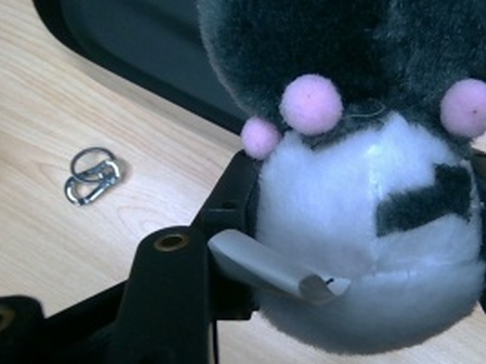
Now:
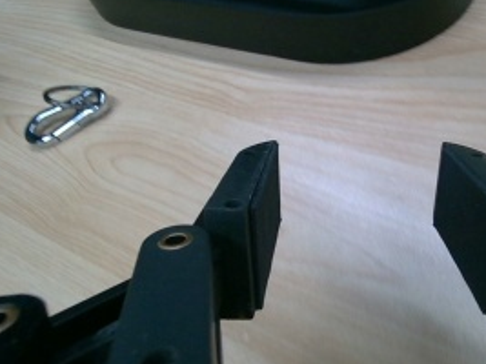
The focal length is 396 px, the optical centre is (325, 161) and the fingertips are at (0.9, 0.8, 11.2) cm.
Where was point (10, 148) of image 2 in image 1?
[56, 200]
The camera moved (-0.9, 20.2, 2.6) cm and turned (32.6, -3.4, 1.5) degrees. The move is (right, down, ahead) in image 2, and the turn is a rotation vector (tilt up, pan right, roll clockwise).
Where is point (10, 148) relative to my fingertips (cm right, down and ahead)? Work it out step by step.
In image 1: (56, 200)
Lens distortion: small
Without the rotation = (56, 200) rotated by (-32.6, 3.4, -1.5) degrees = (29, 474)
Disparity in y = 474 − 148 = 326 px
Pixels from centre = 474 − 161 = 313 px
Depth = (focal length × move down − pixels from centre × move ahead) / disparity = (396 × 20.2 − 313 × 2.6) / 326 = (7999.2 − 813.8) / 326 = 7185.4 / 326 = 22.0 cm
Right of the camera ≈ -17.7 cm
Down from the camera ≈ -0.7 cm
Offset = (right, down, depth) − fingertips = (-17.7, -0.7, 22.0) − (0.9, 0.8, 11.2) = (-18.6, -1.5, 10.8) cm
Between the fingers? no
